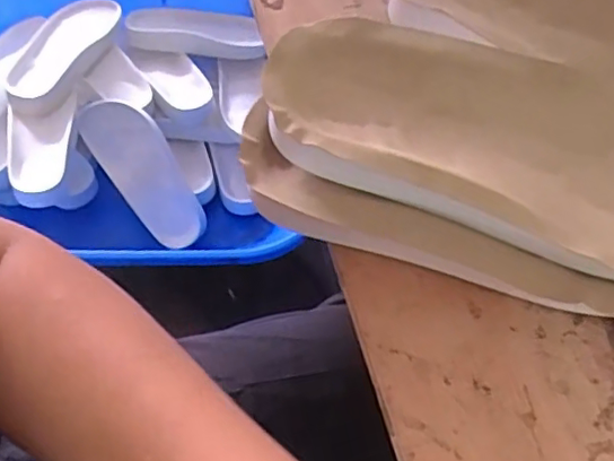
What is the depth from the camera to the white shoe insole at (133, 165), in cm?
92.9
